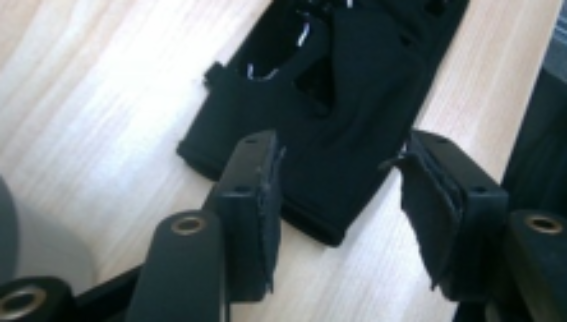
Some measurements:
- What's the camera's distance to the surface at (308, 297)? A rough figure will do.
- 17 centimetres
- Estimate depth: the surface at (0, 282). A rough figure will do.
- 9 centimetres
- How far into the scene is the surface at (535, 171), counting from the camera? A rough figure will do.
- 23 centimetres
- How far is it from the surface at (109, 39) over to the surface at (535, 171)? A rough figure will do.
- 26 centimetres
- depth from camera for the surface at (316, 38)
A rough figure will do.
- 20 centimetres
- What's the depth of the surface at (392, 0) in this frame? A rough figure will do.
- 21 centimetres
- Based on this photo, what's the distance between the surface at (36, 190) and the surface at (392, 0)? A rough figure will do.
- 20 centimetres
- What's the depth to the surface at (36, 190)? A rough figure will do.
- 17 centimetres
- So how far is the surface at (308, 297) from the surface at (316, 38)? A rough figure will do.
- 13 centimetres
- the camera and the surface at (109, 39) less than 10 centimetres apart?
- no
